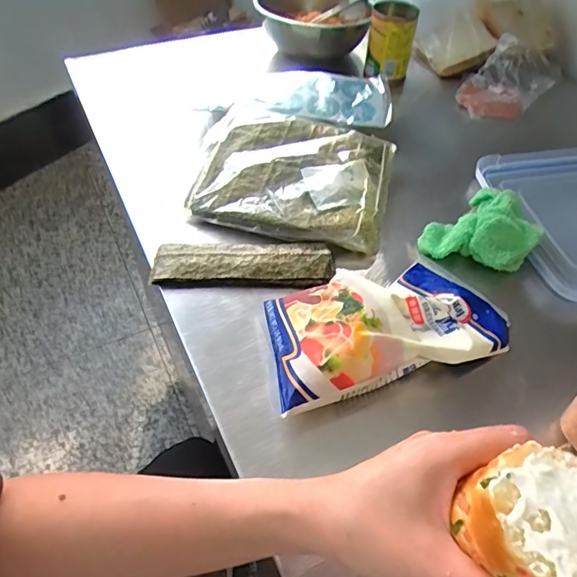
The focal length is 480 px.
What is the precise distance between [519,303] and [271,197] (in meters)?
0.308

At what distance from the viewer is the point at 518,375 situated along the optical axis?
461 mm

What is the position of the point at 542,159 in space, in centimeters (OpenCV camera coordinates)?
(36.0, -18.3, 68.5)

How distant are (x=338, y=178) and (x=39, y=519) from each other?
0.464 m

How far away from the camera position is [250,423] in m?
0.417

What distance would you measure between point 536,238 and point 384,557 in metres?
0.425

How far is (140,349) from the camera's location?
4.736 ft

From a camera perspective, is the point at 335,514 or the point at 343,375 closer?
the point at 335,514

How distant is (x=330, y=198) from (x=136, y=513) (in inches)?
15.83

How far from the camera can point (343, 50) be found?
2.910 ft

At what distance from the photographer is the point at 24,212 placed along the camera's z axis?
2165mm

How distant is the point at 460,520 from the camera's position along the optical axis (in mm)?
239

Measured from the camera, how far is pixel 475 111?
0.780m

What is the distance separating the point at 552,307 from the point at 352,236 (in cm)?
23.6

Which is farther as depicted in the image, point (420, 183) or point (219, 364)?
point (420, 183)

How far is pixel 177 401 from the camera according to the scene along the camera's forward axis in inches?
53.29

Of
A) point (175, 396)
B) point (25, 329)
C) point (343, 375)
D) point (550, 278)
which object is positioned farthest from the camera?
point (25, 329)

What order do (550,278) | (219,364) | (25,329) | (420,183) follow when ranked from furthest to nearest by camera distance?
(25,329) > (420,183) > (550,278) > (219,364)

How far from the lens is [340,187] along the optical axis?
0.587m

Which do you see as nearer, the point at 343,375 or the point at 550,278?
the point at 343,375

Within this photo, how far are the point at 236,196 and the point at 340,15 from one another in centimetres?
56.0

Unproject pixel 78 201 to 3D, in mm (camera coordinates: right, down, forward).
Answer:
(-892, -370, 2050)

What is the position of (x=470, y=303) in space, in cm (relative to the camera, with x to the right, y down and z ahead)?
(18.5, 1.6, 49.1)
